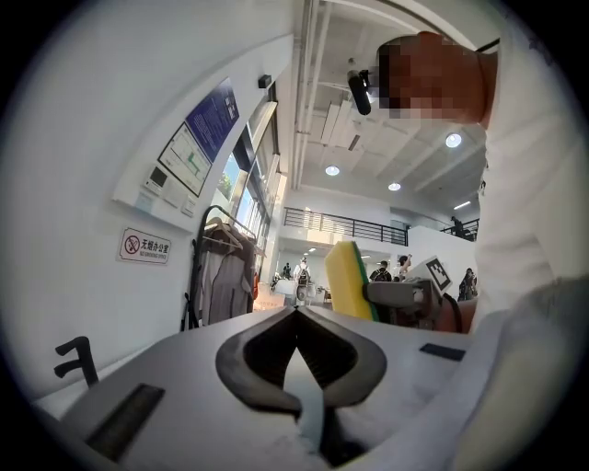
Input: How far is point <319, 143> from where the picture was taken?
(A) 412 cm (B) 614 cm
Output: (A) 412 cm
Input: Depth comparison between the sponge near <348, 280> and point <306, 224>: which is farther?
(A) the sponge near <348, 280> (B) point <306, 224>
Output: (B) point <306, 224>
Input: Distance of point <382, 163> from camera < 200 cm?
(A) No (B) Yes
Output: (A) No
Input: Say which is more distant from the camera: point <270, 225> or point <262, 226>.
(A) point <270, 225> (B) point <262, 226>
Output: (A) point <270, 225>
